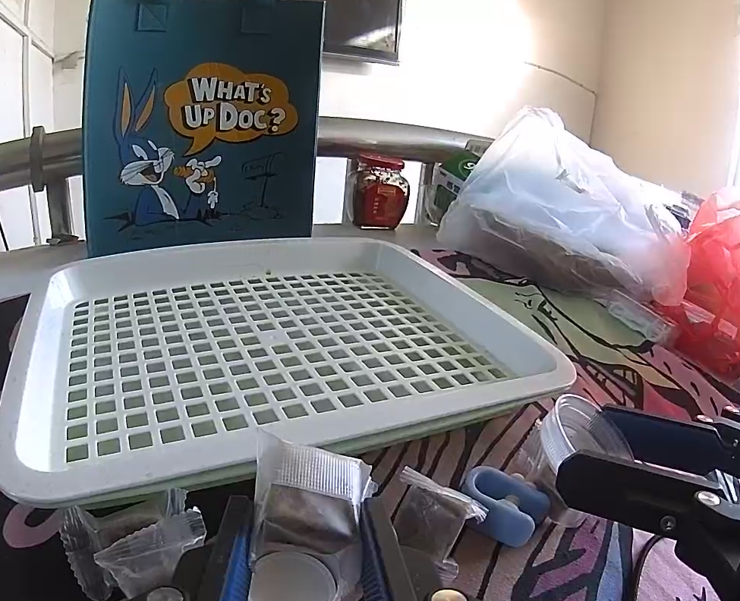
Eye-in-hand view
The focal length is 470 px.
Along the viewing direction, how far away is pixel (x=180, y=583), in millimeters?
74
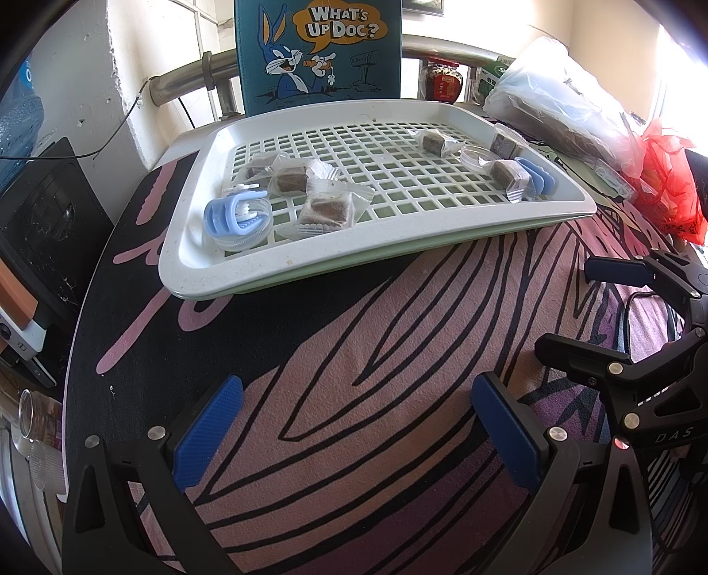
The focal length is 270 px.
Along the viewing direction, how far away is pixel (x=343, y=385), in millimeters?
114
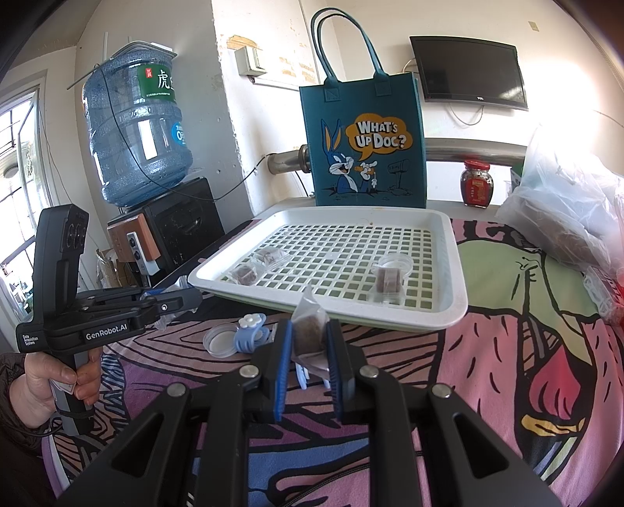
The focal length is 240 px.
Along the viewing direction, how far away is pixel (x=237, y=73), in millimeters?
472
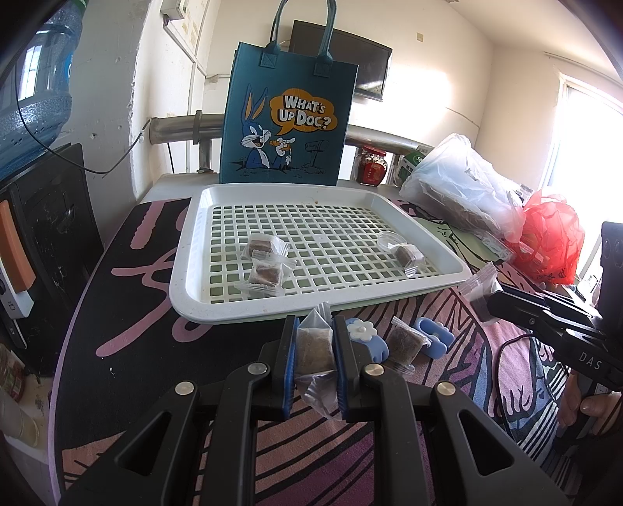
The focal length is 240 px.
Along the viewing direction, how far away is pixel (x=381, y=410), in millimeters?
60
